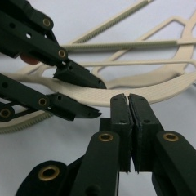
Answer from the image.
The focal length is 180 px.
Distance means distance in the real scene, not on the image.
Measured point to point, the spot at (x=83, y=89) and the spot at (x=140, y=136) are 68 millimeters apart.
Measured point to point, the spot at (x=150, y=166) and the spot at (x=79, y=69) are 87 millimeters apart.
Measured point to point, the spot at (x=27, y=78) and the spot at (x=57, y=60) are 50 millimeters apart.
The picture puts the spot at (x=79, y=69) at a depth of 136 millimeters.
